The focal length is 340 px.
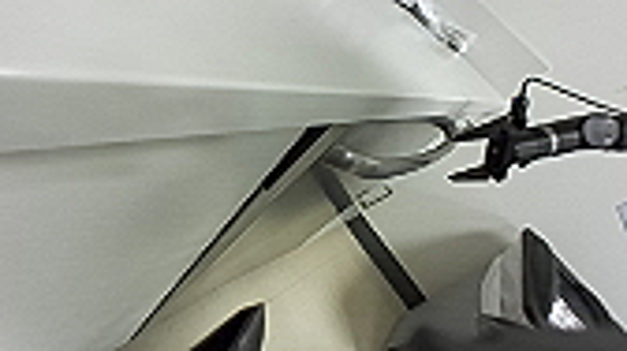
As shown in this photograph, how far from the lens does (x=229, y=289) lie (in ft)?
3.581

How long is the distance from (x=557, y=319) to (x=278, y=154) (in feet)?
2.695

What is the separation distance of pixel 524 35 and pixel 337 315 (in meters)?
1.178

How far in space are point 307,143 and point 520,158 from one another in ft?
1.524

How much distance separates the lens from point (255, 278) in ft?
3.869

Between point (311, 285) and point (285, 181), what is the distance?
0.987 metres

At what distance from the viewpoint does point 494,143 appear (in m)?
0.641

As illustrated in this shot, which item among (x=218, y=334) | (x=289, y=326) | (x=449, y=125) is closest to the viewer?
(x=218, y=334)

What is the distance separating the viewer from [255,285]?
1160mm

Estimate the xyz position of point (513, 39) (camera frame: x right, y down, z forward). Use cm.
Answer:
(67.3, -46.1, 113.9)

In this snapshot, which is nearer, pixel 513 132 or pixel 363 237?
pixel 513 132

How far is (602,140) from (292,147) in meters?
0.597

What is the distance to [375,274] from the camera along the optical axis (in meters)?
1.564

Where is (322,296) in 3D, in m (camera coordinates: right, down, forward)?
(0.036, 0.465, 1.299)

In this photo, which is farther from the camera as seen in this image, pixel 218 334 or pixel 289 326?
pixel 289 326

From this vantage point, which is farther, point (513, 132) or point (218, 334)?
point (513, 132)

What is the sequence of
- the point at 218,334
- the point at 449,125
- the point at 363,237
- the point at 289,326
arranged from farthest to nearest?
the point at 363,237 → the point at 289,326 → the point at 449,125 → the point at 218,334

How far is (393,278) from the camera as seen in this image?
1.530m

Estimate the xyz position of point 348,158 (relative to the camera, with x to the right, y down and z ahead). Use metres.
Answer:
(0.044, -0.021, 0.417)

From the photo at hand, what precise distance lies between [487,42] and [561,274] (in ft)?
2.668

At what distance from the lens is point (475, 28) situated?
1.191 metres

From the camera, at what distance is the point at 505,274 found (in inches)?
39.06

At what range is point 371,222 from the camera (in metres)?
1.555
